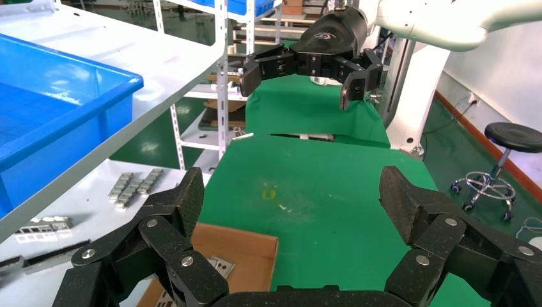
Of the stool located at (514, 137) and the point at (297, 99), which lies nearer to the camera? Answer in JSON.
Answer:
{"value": "point at (297, 99)"}
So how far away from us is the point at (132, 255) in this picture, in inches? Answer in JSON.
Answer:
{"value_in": 3.8}
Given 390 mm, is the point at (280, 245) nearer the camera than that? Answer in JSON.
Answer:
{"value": false}
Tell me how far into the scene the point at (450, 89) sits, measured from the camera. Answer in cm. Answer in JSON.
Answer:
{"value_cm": 317.6}
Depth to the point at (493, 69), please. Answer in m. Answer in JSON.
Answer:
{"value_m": 2.535}
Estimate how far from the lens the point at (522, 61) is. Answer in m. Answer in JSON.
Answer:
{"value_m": 2.244}
